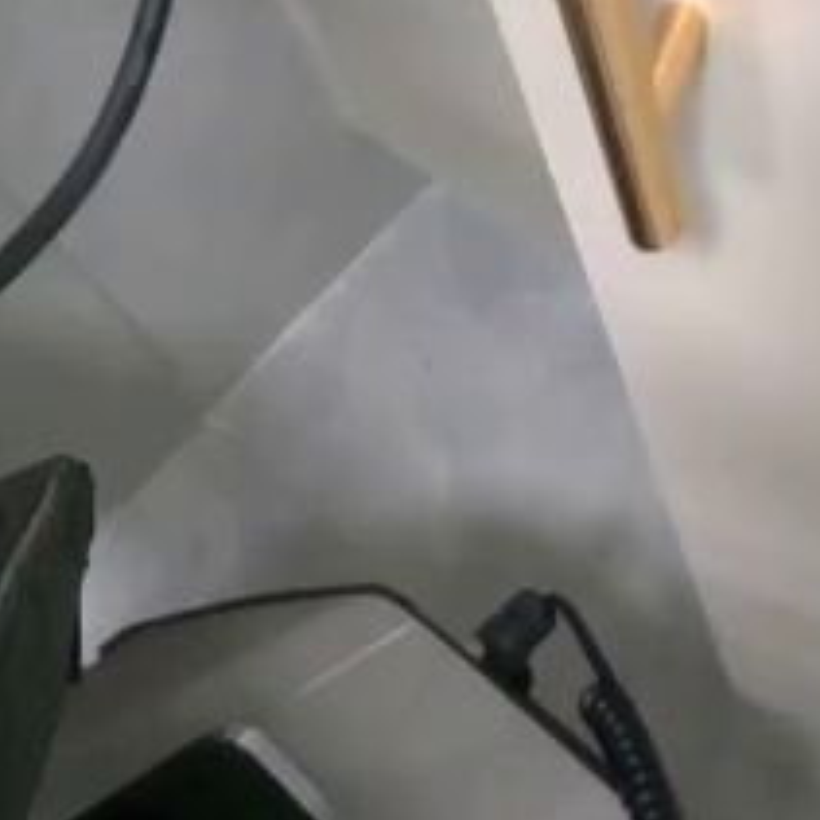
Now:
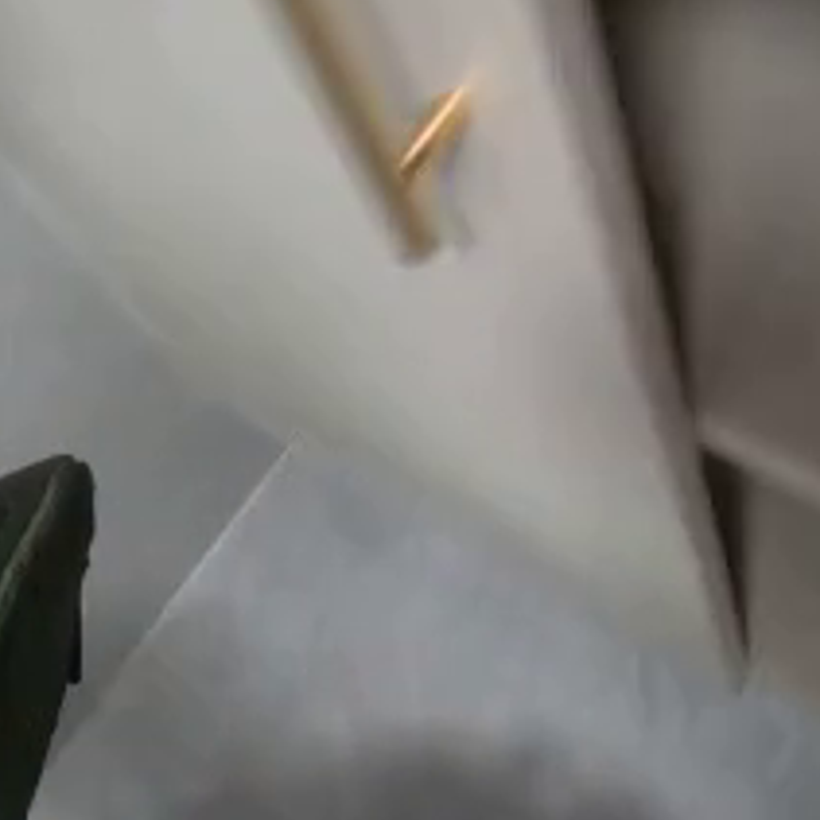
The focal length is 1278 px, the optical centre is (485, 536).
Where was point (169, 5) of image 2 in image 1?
out of view
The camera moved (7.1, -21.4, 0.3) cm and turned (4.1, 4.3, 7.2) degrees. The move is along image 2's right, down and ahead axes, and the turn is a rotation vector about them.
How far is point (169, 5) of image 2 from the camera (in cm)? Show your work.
Match in image 1: out of view, so can't triangulate
Estimated depth ~ 31.6 cm
